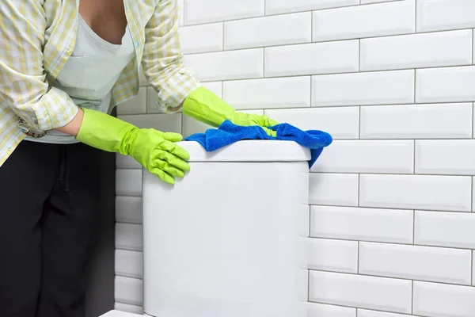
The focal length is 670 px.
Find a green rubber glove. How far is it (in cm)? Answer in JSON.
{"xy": [135, 144], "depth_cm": 140.0}
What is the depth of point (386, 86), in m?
1.429
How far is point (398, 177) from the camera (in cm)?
142.2
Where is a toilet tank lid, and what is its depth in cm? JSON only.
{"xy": [248, 150], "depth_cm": 131.4}
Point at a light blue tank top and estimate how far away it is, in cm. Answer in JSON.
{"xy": [91, 74], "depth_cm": 141.2}
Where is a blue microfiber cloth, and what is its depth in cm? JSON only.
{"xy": [259, 133], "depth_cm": 132.7}
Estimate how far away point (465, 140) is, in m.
1.374
